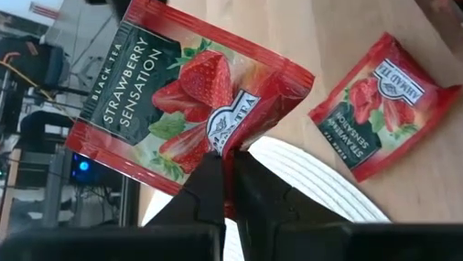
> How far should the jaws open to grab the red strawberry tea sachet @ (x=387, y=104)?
3 inches or so.
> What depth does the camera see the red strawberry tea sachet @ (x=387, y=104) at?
The depth is 7 inches.
